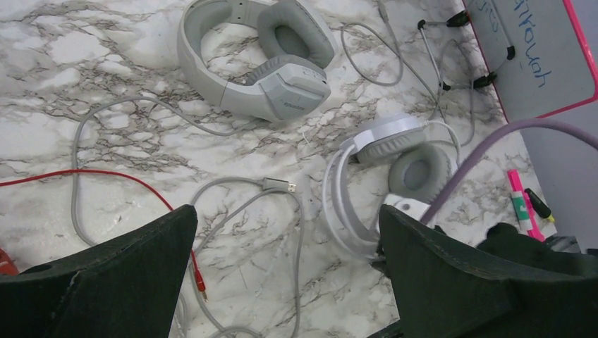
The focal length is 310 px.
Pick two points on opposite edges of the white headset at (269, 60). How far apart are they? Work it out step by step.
Physical size ≈ 19.7 cm
Endpoints: (179, 60), (331, 60)
Size in the image = 331 - 179 = 152 px
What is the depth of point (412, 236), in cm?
10.2
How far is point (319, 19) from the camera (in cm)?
41.4
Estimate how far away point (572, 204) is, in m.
0.684
